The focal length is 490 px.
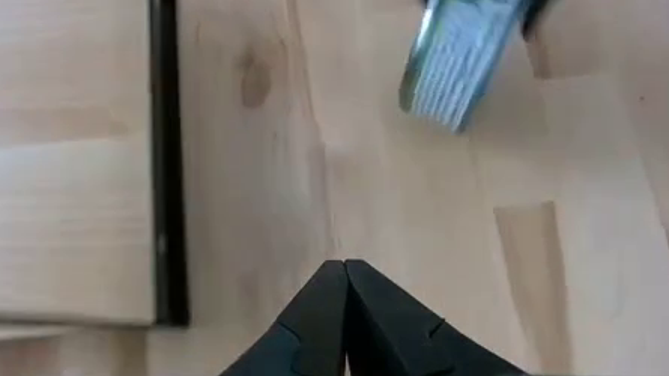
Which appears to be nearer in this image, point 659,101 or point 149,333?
point 149,333

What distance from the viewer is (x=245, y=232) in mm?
251

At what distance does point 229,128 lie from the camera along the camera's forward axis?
0.877 ft

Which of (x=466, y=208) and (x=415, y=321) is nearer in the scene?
(x=415, y=321)

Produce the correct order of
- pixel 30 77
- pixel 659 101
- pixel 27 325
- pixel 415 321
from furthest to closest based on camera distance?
pixel 659 101 > pixel 30 77 > pixel 27 325 > pixel 415 321

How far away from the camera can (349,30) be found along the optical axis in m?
0.286

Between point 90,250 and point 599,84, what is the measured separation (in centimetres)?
27.3

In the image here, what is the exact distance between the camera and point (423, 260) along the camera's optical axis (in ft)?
0.812

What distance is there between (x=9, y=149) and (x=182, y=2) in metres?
0.135

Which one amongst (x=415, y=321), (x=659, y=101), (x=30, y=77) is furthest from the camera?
(x=659, y=101)

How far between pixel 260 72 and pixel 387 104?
0.074 m

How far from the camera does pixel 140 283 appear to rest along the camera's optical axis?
0.198 meters

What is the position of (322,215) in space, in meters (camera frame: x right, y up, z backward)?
(-0.007, -0.015, -0.254)

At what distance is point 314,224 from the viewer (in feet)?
0.827

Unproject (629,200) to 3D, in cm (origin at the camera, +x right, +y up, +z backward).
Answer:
(15.0, -0.7, -25.8)

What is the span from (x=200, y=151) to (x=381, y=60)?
11.3 cm

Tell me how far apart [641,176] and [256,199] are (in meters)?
0.201

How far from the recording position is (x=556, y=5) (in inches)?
11.48

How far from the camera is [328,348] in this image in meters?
0.066

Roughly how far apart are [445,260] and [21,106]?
0.718 feet

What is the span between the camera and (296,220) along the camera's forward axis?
9.95 inches

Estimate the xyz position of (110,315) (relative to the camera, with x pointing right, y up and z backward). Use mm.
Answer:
(-93, -53, -194)

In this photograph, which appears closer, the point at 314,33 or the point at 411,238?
the point at 411,238
